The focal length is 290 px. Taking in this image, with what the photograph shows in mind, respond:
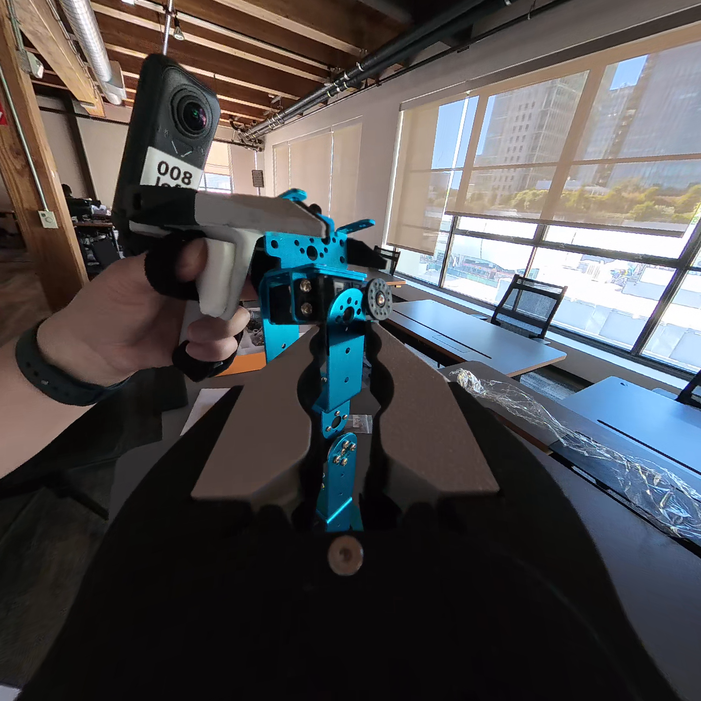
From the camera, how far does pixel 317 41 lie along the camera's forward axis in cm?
359.7

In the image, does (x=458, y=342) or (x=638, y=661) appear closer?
(x=638, y=661)

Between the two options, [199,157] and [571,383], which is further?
[571,383]

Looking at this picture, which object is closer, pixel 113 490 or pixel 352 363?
pixel 352 363

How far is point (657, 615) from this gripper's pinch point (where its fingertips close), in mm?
427

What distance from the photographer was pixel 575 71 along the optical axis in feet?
9.058

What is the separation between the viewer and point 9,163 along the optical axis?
2.145 metres

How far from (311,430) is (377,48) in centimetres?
536.7

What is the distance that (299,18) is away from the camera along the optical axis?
325.3 cm

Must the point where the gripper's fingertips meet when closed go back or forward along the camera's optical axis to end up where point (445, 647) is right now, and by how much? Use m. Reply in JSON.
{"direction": "back", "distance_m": 0.113}

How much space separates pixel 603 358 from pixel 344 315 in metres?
3.535

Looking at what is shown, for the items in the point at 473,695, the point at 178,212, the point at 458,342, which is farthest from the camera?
the point at 458,342

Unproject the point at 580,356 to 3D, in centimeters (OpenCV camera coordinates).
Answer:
(228.2, 6.3, 291.5)

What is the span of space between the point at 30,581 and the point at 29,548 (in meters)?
0.157

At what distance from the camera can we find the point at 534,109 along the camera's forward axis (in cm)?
310.1

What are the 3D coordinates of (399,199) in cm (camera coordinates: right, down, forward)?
(80.2, -247.9, 484.1)

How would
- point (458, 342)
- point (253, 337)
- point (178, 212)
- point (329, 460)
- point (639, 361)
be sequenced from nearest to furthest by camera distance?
1. point (178, 212)
2. point (329, 460)
3. point (253, 337)
4. point (458, 342)
5. point (639, 361)

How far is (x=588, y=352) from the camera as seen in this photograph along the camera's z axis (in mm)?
2853

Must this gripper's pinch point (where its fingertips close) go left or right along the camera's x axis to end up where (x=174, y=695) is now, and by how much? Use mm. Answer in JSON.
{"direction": "left", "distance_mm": 21}

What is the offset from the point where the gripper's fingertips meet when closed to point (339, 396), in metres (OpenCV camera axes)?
(-0.004, 0.037, 0.002)

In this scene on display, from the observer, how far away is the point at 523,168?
329.6 cm

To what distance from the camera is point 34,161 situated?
2202 mm

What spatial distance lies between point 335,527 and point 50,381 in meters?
0.216

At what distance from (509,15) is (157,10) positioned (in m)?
3.660

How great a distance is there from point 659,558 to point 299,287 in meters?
0.506

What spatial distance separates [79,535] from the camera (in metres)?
1.273

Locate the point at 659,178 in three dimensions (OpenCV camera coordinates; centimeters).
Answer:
(257.4, -143.2, 244.7)
